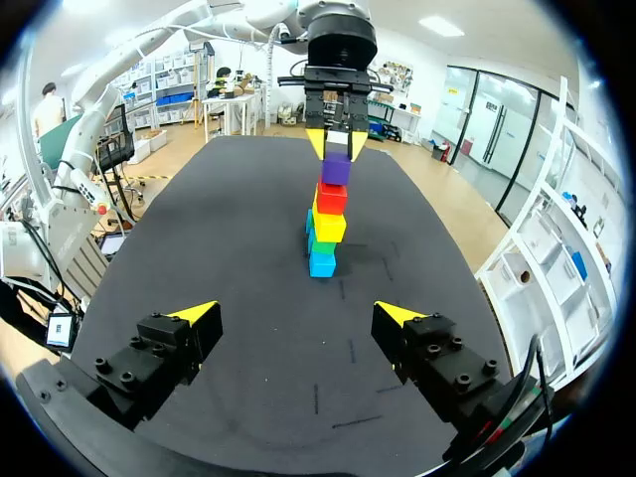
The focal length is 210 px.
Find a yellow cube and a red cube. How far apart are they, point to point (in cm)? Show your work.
Yellow cube: pixel (330, 226), depth ~ 24.7 cm
Red cube: pixel (332, 196), depth ~ 23.9 cm
Difference across the image ~ 3.4 cm
Depth difference = 24.7 - 23.9 = 0.8 cm
Distance = sqrt(difference across the image**2 + depth difference**2) = sqrt(3.4**2 + 0.8**2) = 3.5 cm
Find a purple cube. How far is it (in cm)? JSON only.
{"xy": [336, 164], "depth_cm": 22.2}
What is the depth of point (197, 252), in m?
0.292
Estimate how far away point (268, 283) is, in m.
0.273
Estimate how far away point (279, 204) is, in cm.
40.8
